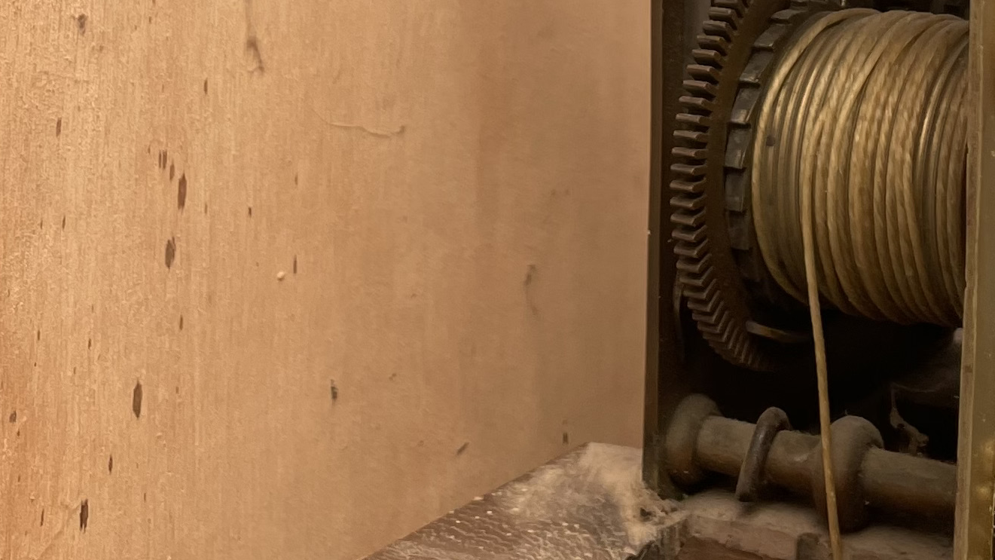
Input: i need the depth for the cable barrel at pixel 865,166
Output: 575 mm
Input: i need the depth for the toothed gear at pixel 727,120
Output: 591 mm
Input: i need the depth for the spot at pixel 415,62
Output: 628 mm
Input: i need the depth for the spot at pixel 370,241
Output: 615 mm
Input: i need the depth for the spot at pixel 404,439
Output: 628 mm
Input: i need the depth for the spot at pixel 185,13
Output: 566 mm
